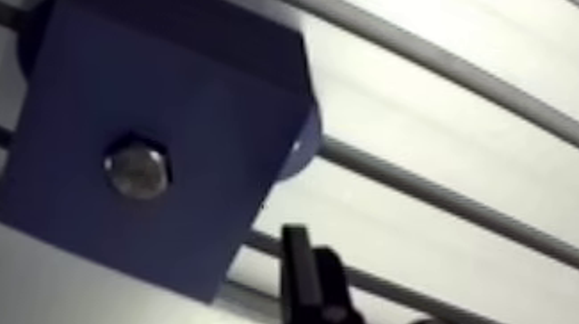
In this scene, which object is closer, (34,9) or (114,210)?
(114,210)

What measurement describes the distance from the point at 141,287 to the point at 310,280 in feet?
0.534

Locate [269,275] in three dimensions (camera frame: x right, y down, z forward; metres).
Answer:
(-0.008, 0.049, 0.293)

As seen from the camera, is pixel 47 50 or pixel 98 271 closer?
pixel 47 50

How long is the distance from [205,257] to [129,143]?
0.043m

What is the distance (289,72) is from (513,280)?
164 millimetres

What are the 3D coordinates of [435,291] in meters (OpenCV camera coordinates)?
(0.066, 0.057, 0.297)

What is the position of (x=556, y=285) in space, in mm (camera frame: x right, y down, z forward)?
(126, 57, 299)

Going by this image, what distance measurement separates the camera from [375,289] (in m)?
0.302

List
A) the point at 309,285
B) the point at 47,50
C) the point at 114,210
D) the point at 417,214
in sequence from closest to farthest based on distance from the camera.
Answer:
the point at 309,285 < the point at 47,50 < the point at 114,210 < the point at 417,214

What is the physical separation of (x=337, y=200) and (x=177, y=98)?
0.111 m

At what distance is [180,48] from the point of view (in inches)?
6.94

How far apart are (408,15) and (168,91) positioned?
0.342 ft

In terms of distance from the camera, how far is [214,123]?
18.5 cm

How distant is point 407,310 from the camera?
0.989 feet

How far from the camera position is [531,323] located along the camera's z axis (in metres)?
0.308

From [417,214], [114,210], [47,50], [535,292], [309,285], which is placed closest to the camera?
[309,285]

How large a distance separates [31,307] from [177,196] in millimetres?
138

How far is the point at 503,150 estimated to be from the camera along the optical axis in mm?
268

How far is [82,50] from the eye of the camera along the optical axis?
0.174 m

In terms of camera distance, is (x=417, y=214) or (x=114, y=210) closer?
(x=114, y=210)

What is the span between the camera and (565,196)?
0.278m

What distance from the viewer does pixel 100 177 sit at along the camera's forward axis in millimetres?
191
